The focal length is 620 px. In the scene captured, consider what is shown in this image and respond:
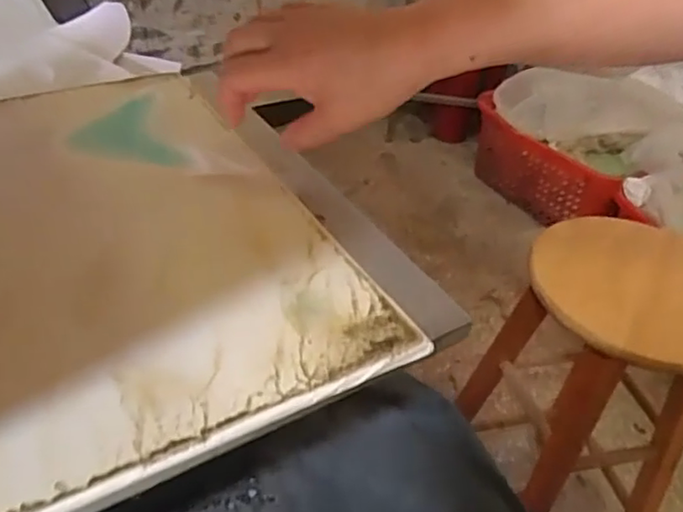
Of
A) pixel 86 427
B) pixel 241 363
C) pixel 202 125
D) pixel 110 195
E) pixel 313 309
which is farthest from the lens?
pixel 202 125

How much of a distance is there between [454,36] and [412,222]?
1693 millimetres

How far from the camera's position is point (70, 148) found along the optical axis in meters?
0.45

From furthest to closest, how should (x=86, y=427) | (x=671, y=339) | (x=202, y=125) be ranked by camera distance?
1. (x=671, y=339)
2. (x=202, y=125)
3. (x=86, y=427)

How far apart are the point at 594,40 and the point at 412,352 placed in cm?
20.1

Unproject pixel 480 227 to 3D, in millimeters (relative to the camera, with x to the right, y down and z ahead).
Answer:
(465, -94, 2083)

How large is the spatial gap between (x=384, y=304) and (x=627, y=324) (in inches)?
20.40

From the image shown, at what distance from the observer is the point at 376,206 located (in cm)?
205.6

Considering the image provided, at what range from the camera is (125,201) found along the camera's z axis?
40.8cm

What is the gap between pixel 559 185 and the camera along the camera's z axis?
6.259 ft

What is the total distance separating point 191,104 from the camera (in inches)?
20.78

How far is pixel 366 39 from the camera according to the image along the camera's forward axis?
378 millimetres

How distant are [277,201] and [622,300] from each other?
0.53 m

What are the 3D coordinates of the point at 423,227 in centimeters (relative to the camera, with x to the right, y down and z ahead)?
(27.0, -9.5, 203.4)

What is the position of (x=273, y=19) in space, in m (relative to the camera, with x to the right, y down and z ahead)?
(-0.045, -0.155, 0.408)

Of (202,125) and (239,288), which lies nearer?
(239,288)

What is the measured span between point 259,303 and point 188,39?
6.444 feet

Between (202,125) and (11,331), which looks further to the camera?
(202,125)

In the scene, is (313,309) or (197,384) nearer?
(197,384)

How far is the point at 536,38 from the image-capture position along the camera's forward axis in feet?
1.14

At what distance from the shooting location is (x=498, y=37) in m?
0.35

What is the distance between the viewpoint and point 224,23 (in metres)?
2.13

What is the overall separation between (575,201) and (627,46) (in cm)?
162.9
